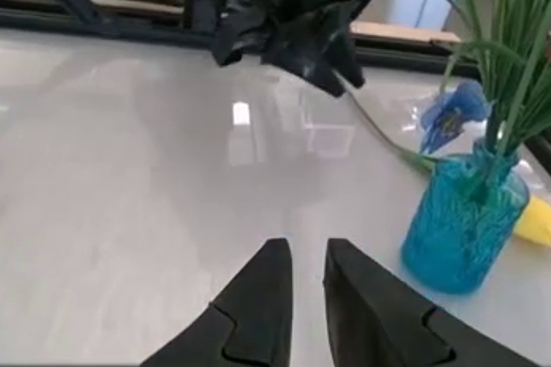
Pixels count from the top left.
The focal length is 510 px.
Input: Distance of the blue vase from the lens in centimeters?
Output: 33.1 cm
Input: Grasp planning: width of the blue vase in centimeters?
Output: 6.1 cm
